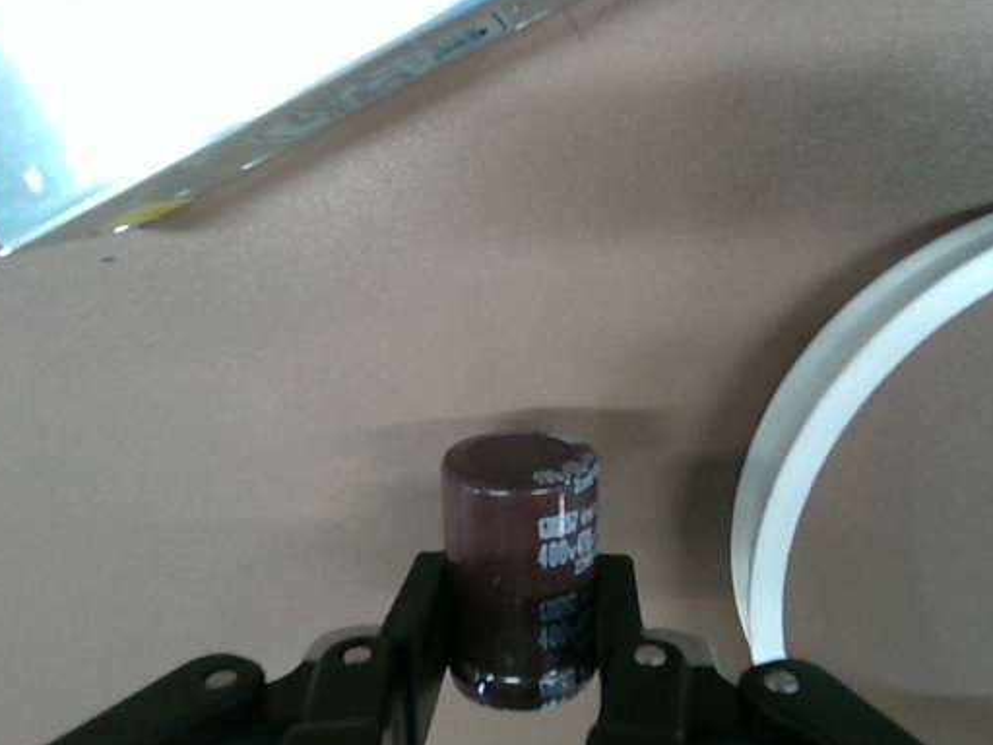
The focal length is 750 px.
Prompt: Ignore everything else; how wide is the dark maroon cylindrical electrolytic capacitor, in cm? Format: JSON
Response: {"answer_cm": 2.8}

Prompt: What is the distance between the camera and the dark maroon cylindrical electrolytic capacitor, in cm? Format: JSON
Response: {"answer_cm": 13.4}

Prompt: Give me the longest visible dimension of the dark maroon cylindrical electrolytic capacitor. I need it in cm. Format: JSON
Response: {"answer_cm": 5.1}

